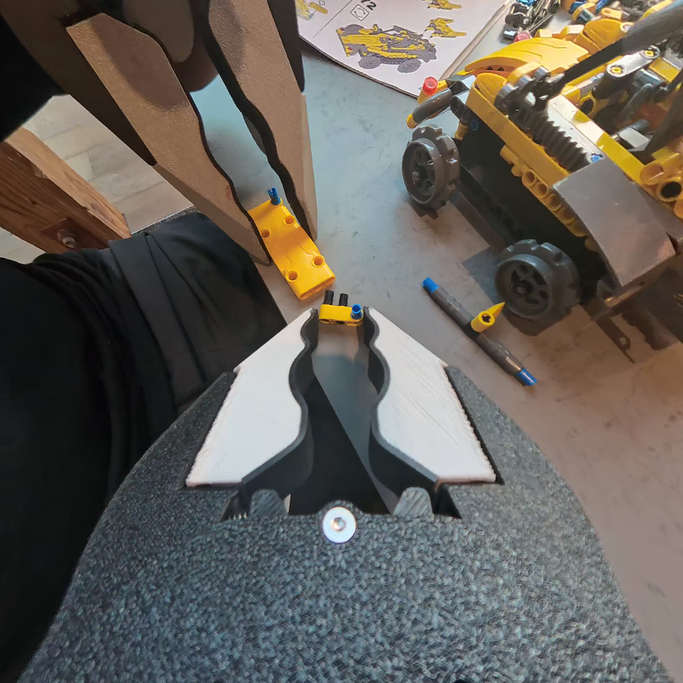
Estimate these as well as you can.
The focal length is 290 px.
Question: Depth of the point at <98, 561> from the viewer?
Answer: Around 0.050 m.

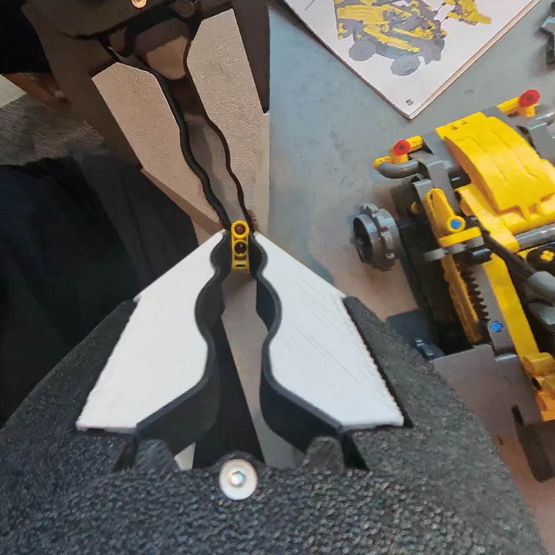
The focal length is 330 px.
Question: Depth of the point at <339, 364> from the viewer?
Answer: Around 0.079 m.

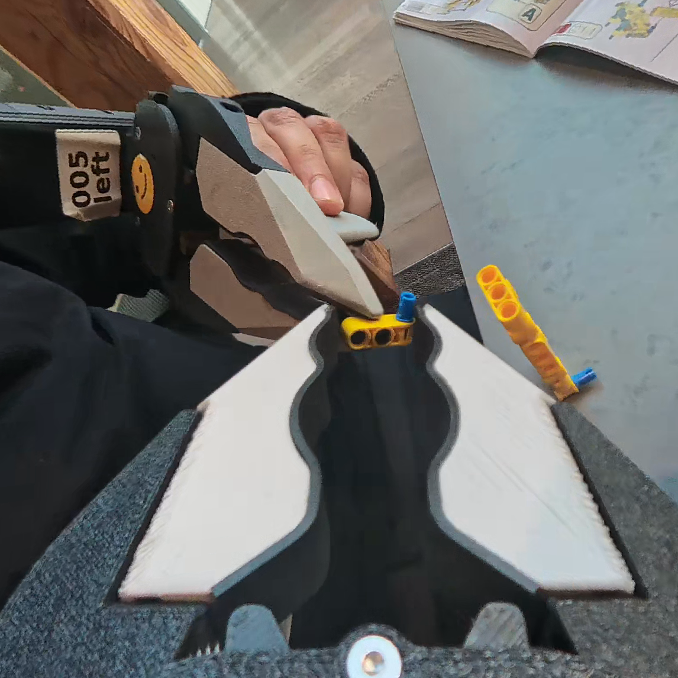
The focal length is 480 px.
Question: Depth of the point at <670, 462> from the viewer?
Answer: Around 0.145 m.

